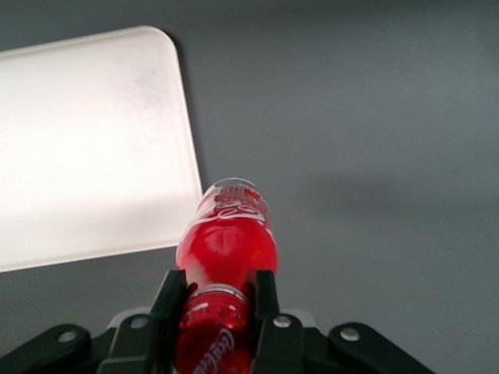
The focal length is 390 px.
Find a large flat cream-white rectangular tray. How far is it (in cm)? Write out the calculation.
Location: (43, 148)
Endpoints: (30, 47), (63, 263)
Span in pixels = sqrt((63 - 30)**2 + (263 - 47)**2) = 219 px
Actual span ~ 27.2 cm
Depth = focal length * actual span / span in pixels = 390 * 27.2 / 219 = 48.4 cm
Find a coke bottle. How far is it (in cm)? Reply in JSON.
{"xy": [221, 305], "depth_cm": 13.0}
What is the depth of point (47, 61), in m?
0.467
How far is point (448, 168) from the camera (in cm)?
48.3
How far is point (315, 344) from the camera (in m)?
0.104
